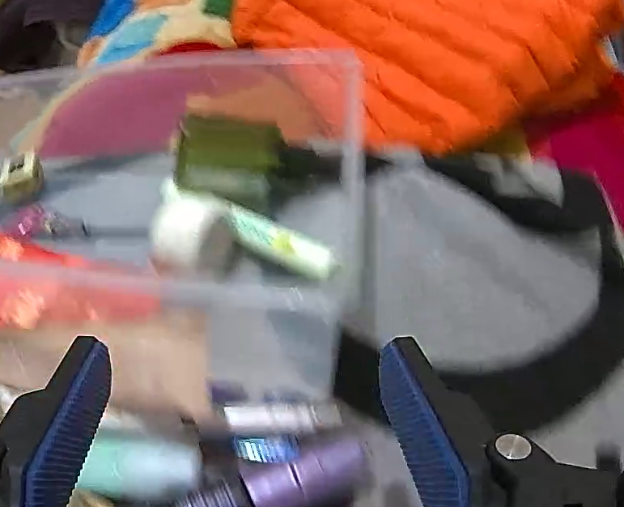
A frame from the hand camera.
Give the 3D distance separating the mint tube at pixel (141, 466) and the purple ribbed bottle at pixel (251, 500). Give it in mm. The distance is about 45 mm.
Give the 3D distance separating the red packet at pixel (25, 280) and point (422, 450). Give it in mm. The distance is about 138 mm.
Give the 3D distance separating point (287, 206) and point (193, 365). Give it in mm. The distance is about 139 mm.
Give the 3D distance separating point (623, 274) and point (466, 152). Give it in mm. The distance is about 275 mm.
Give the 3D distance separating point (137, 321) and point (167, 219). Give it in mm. The distance is about 68 mm.
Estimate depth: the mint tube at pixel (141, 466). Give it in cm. The camera is 16.1 cm from the mint tube at pixel (141, 466).
